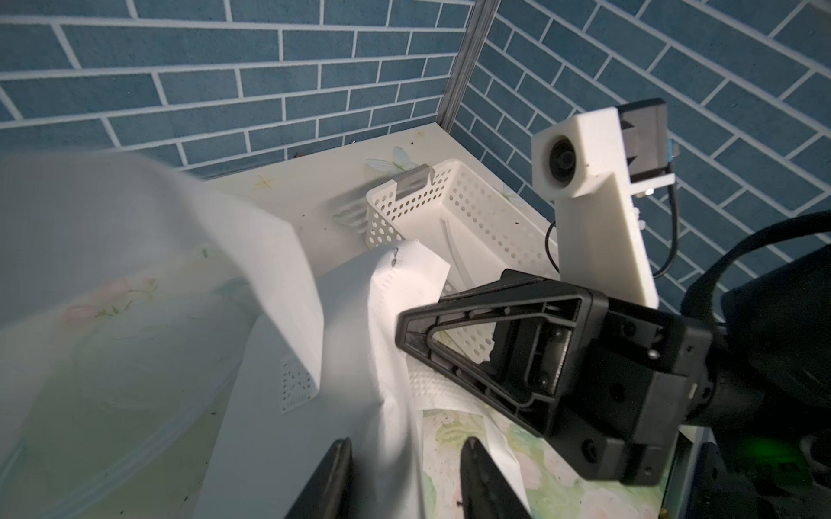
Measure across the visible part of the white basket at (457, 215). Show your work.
Physical size ≈ 26.7 cm
Edges: (365, 237), (525, 216)
Size in pixels = √((525 − 365)² + (237 − 216)²) = 161 px
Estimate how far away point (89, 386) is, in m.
0.269
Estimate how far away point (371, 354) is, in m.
0.109
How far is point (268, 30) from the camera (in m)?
0.380
